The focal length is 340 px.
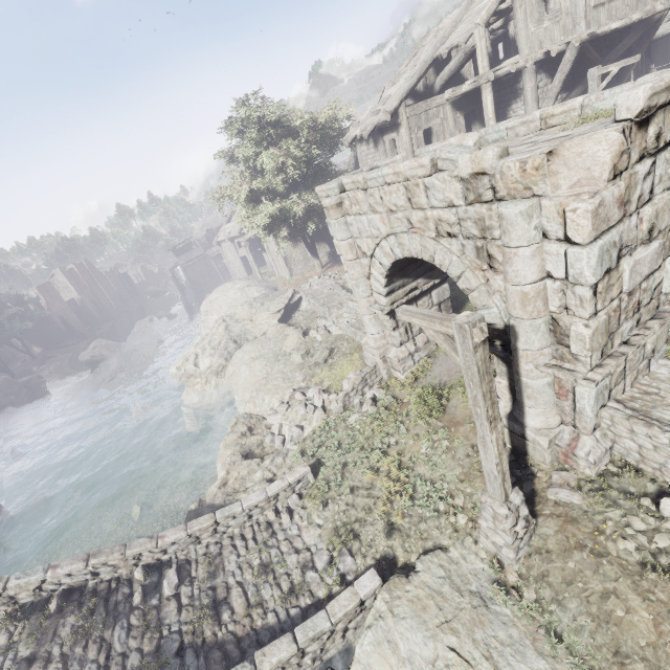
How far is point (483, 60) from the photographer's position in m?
13.4

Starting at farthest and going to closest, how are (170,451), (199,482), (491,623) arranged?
(170,451) > (199,482) > (491,623)

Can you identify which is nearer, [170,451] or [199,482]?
[199,482]

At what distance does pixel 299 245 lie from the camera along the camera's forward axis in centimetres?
3375

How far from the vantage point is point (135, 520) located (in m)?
13.9

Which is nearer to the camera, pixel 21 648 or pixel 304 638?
pixel 304 638

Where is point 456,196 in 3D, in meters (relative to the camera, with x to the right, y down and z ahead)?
(2.17, -2.47, 5.97)

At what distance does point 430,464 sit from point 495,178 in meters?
6.43

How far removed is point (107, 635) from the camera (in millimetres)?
6973

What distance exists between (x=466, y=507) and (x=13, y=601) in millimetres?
10091

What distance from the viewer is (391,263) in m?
8.71

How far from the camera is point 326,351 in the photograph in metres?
14.9

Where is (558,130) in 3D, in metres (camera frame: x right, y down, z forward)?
(3.53, -3.23, 5.29)

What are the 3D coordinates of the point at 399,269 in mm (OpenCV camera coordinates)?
(1826, -1855, 9500)

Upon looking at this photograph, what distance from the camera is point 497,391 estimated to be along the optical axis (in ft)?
24.9

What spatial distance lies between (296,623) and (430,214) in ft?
29.4

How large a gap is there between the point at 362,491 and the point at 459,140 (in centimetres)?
907

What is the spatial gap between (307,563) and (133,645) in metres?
3.76

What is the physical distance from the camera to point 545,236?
498 cm

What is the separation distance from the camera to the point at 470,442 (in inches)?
319

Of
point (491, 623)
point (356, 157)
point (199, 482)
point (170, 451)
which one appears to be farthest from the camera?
point (356, 157)

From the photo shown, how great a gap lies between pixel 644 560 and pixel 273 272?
38.8 meters

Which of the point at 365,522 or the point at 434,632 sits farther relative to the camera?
the point at 365,522
